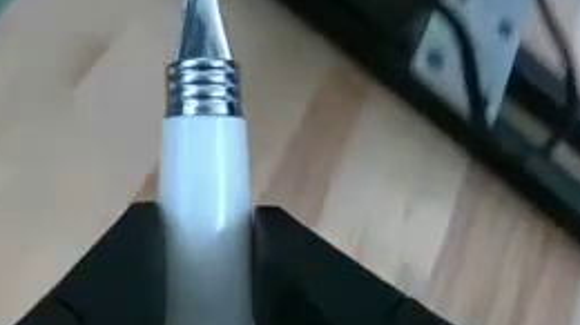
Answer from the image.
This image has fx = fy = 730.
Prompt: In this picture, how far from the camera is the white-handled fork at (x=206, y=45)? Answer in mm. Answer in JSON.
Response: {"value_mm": 101}

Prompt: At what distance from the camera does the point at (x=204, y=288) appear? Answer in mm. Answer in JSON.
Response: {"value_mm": 96}

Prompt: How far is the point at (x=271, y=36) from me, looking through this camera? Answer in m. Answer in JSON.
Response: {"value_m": 0.334}

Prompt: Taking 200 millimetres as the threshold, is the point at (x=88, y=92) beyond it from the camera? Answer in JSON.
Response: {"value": true}

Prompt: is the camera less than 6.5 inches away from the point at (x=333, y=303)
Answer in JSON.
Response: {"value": true}

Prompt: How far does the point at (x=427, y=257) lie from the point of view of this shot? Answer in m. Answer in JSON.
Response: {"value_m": 0.341}

